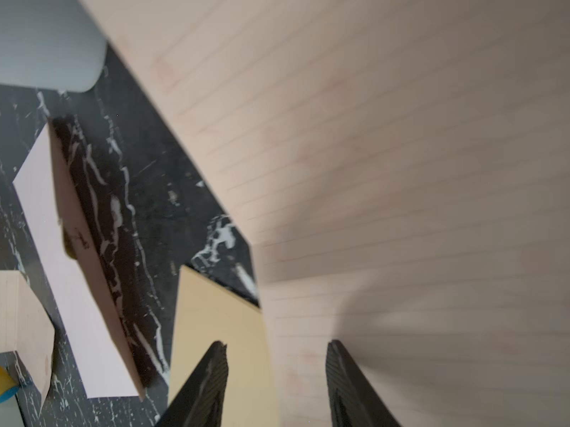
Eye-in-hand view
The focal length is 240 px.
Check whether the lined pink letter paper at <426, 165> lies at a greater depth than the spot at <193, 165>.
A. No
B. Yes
A
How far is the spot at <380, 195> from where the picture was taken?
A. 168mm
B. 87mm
B
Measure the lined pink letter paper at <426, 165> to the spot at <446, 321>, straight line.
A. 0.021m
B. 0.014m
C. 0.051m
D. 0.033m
C
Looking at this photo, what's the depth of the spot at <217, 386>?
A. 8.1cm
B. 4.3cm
A
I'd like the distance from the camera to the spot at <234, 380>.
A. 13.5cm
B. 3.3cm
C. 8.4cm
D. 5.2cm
A
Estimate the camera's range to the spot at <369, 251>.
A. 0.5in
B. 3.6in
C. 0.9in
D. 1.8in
B
